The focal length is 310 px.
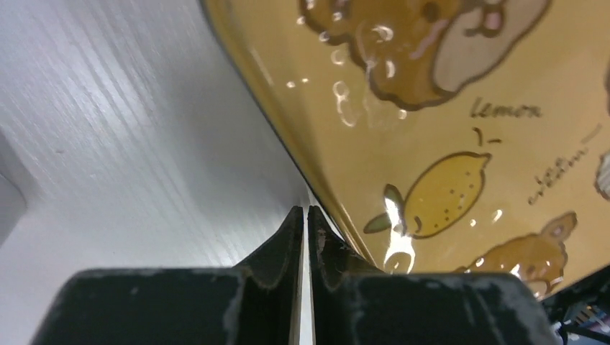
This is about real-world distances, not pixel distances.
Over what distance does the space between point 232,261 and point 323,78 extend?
0.10 meters

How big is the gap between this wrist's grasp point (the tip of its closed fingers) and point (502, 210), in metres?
0.10

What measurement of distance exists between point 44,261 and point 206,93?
3.75 inches

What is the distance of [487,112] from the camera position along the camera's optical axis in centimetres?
13.7

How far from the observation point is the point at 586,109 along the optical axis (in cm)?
15.7

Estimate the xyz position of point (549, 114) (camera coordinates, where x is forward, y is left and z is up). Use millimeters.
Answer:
(151, -117, 29)

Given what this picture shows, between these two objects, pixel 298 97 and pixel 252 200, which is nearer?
pixel 298 97

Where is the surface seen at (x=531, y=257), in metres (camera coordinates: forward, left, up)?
(0.187, -0.135, -0.051)

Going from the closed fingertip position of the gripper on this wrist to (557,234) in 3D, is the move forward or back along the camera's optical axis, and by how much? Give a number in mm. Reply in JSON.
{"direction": "forward", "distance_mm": 37}

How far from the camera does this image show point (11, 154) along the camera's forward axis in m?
0.10

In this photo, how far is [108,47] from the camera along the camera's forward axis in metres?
0.10

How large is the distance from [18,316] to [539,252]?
0.27 meters

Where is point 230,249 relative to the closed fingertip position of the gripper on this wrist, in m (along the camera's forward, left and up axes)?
(0.000, 0.036, -0.018)

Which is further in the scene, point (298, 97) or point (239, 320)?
point (298, 97)

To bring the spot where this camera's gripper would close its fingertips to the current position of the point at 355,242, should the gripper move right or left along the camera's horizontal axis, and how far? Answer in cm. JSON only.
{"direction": "right", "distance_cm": 2.2}

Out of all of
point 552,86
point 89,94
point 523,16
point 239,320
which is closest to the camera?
point 239,320

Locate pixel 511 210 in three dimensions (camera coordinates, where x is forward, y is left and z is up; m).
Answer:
(0.165, -0.108, -0.020)

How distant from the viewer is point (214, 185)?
5.15 inches

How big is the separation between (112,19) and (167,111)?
0.104 feet

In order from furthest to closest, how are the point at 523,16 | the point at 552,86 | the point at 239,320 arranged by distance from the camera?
the point at 552,86 > the point at 523,16 > the point at 239,320

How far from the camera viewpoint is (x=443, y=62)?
12.1 centimetres

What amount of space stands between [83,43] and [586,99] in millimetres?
217

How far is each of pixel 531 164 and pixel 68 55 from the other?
201 millimetres

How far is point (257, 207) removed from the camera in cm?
14.3

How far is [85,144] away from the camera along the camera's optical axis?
108 mm

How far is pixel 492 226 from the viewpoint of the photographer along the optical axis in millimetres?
164
